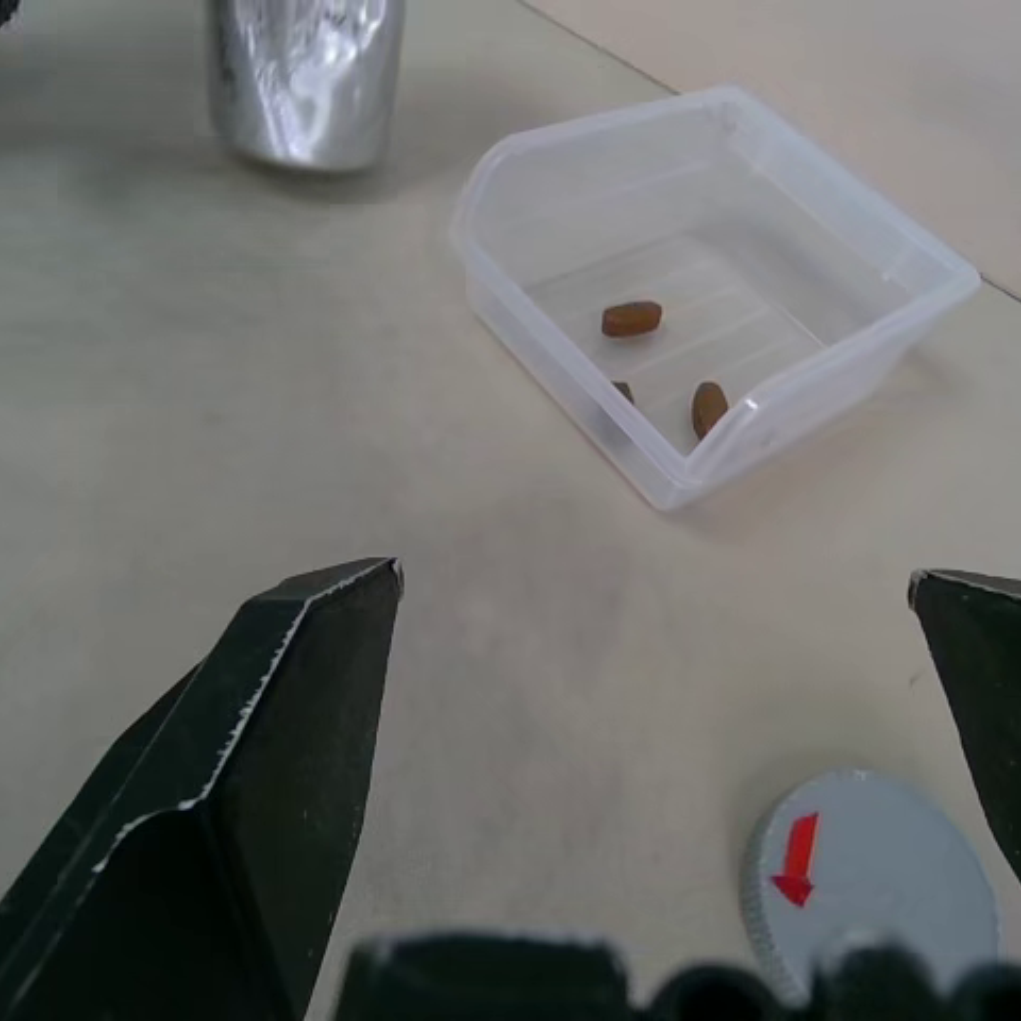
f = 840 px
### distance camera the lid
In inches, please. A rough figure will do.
6

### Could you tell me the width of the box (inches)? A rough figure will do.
4

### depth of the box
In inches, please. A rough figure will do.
8

